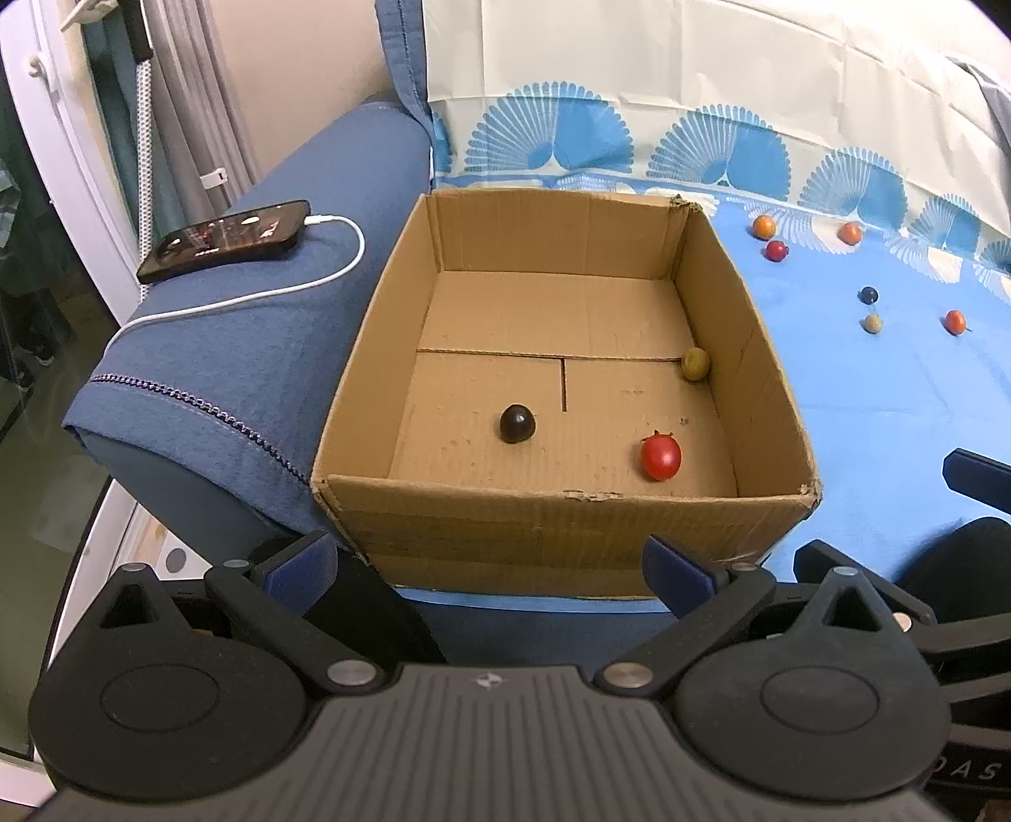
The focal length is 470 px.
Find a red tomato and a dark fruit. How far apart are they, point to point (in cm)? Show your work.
Red tomato: at (661, 457), depth ~ 32.1 cm
Dark fruit: at (517, 424), depth ~ 35.2 cm
Offset in the image plane ~ 10.5 cm
Depth offset = 35.2 - 32.1 = 3.1 cm
Distance = sqrt(offset in the image plane**2 + depth offset**2) = sqrt(10.5**2 + 3.1**2) = 10.9 cm
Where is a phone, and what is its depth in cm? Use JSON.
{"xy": [225, 241], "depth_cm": 32.4}
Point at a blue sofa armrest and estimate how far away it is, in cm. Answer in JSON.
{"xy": [253, 355], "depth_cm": 28.2}
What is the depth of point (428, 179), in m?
0.63
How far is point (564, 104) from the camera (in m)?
0.60
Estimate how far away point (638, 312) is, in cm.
45.3
